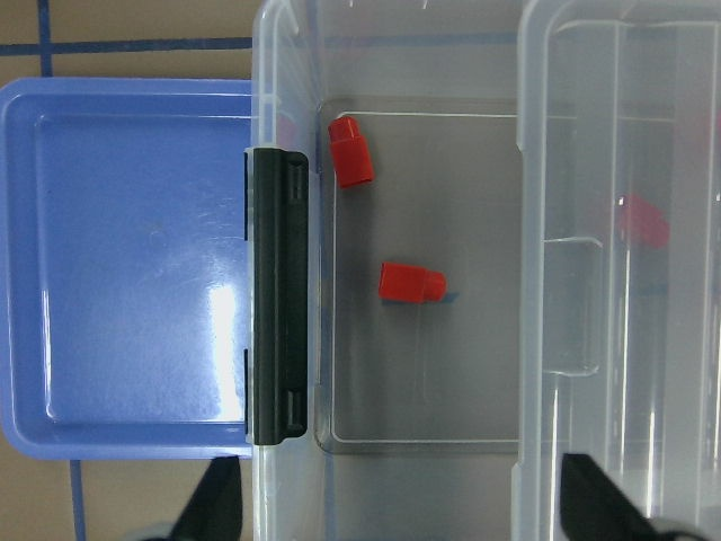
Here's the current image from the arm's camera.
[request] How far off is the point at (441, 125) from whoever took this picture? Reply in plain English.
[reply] Close to 475 millimetres.
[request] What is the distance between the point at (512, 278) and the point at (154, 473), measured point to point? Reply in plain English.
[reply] Around 382 millimetres.
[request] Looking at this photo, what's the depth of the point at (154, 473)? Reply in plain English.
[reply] The point at (154, 473) sits about 489 millimetres away.
